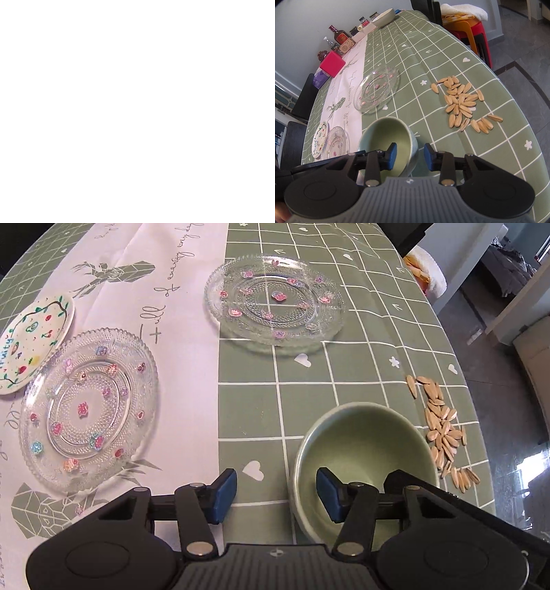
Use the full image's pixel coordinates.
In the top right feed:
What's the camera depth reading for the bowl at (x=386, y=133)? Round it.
Approximately 0.18 meters
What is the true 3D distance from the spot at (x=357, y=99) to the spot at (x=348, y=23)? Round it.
Approximately 0.76 meters
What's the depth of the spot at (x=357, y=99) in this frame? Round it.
Approximately 0.35 meters
